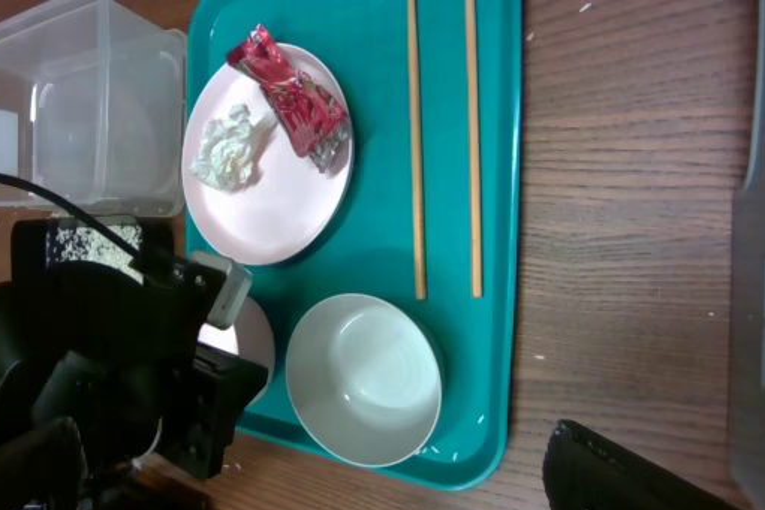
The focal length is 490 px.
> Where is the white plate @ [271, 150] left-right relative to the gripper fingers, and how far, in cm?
4 cm to the left
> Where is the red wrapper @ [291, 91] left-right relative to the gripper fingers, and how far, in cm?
2 cm to the left
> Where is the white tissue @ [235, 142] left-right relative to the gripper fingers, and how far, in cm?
7 cm to the left
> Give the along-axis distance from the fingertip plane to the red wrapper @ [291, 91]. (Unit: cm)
Around 32 cm
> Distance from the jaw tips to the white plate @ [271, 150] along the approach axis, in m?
Around 0.36 m
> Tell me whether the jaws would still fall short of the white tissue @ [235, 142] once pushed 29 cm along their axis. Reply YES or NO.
YES
